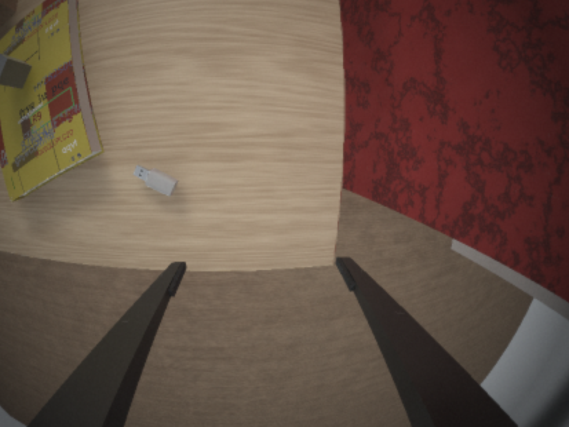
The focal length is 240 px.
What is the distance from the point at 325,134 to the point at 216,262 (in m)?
0.138

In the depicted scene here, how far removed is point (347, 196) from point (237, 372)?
107.0 centimetres

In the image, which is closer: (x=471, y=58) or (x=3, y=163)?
(x=3, y=163)

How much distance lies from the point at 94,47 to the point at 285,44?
16.3cm

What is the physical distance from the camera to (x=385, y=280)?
43.47 inches

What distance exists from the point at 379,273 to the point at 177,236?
108.9 centimetres

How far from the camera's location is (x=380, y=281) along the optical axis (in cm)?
110.0

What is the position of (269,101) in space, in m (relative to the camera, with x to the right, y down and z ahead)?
(-0.010, -0.084, 0.167)

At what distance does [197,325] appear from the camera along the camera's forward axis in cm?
96.3

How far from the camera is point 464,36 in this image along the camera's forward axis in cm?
21.4

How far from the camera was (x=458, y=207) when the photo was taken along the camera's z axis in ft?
0.981

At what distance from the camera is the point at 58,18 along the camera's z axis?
0.276ft

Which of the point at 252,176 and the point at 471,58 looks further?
the point at 471,58

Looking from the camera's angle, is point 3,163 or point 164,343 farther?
point 164,343

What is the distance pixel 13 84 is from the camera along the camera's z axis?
8.0 centimetres

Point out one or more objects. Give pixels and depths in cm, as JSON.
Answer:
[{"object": "block", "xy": [19, 76], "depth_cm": 8.3}, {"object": "book", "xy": [46, 101], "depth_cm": 10.6}, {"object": "plug", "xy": [156, 179], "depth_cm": 15.3}]

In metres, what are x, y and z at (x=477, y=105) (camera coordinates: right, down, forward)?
(0.274, -0.141, 0.236)

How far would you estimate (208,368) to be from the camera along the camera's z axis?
1.058 m
